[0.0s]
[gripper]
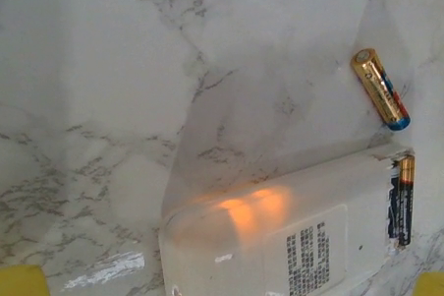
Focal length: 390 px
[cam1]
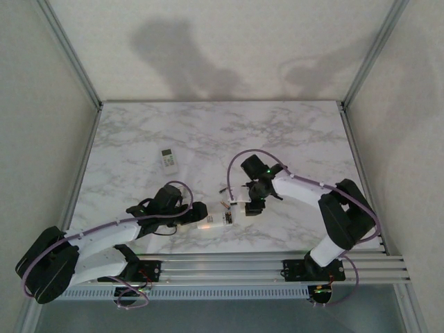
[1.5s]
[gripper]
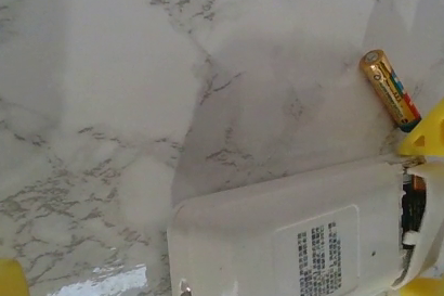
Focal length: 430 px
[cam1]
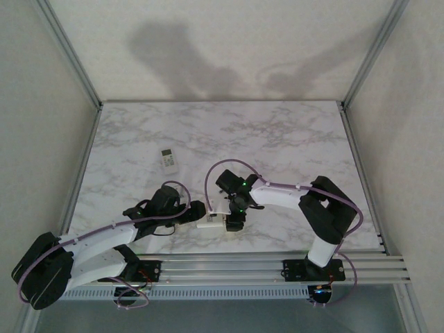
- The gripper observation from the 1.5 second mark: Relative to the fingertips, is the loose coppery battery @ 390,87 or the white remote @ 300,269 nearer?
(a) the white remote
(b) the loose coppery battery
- a
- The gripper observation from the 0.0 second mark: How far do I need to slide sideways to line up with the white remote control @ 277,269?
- 0.015 m right
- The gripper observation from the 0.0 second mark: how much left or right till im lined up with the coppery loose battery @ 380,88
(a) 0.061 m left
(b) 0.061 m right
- b
